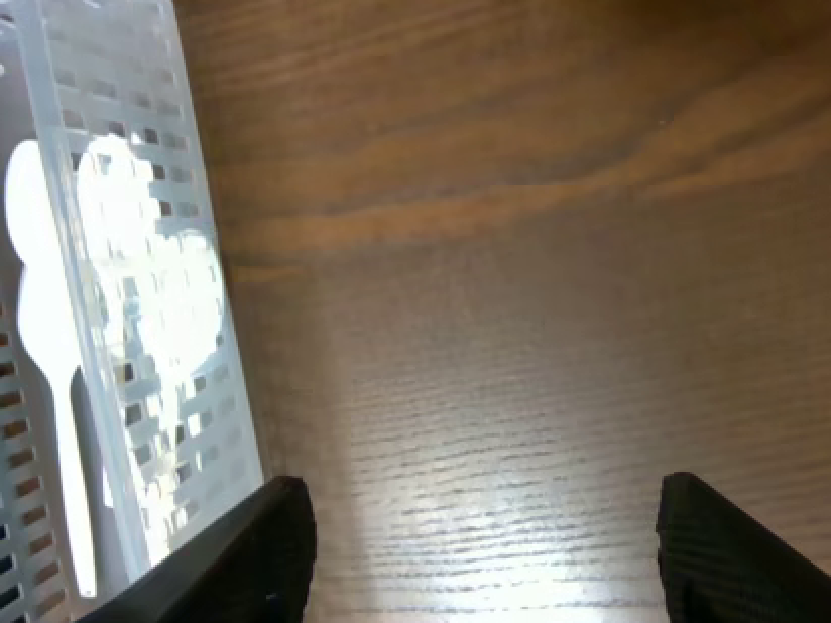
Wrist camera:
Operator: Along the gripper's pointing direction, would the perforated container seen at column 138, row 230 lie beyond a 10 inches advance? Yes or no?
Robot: no
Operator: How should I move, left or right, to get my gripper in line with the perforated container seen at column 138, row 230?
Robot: left
